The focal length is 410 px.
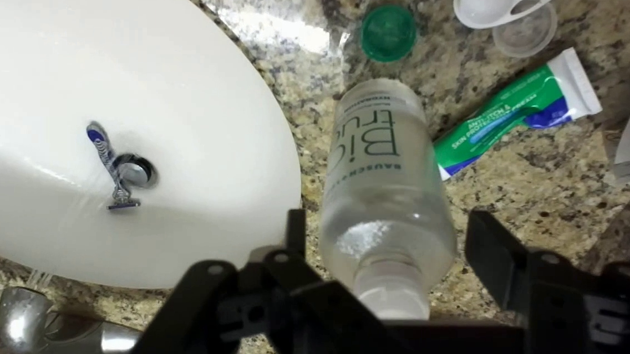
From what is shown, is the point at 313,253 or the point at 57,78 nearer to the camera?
the point at 313,253

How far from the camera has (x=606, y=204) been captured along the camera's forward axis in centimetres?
28.1

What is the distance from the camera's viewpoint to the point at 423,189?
169 millimetres

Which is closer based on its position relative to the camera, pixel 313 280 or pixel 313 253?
pixel 313 280

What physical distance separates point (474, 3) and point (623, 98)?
11.1 centimetres

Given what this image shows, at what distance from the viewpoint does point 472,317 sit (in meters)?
0.358

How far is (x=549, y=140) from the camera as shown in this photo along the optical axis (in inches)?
10.30

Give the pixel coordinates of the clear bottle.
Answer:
[384,166]

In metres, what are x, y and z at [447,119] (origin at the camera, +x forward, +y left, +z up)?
(0.265, -0.086, 0.037)

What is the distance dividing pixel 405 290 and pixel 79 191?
1.663 feet

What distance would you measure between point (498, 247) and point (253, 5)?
0.188 m

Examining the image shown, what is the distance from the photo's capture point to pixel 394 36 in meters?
0.236

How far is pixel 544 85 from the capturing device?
0.226m

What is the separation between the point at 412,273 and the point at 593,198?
205mm

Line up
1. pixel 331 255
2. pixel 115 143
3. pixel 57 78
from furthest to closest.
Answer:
pixel 115 143
pixel 57 78
pixel 331 255

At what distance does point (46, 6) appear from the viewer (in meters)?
0.328

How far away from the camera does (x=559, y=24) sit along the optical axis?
224 millimetres

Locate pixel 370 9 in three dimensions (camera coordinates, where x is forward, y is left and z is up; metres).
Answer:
(0.233, -0.032, 0.095)
